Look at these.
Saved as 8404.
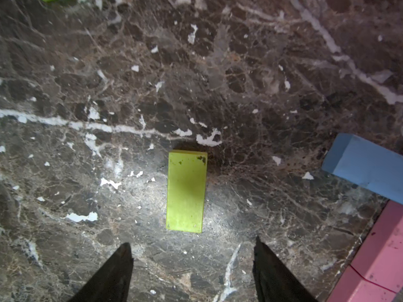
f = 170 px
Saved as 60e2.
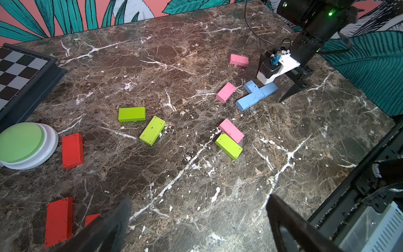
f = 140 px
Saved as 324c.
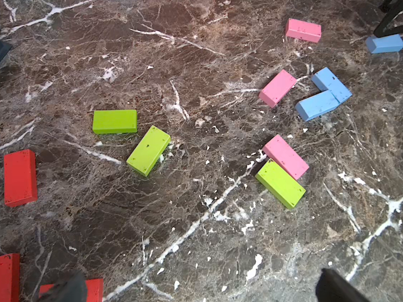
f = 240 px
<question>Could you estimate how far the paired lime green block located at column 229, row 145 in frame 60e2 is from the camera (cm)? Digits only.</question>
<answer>33.0</answer>
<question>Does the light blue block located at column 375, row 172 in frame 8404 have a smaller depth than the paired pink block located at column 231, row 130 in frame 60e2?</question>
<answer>Yes</answer>
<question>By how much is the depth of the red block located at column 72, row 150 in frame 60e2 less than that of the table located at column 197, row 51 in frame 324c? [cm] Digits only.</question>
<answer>13.0</answer>
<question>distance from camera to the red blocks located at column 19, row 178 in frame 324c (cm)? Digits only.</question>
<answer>28.9</answer>
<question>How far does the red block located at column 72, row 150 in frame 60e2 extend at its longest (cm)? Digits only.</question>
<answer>6.3</answer>
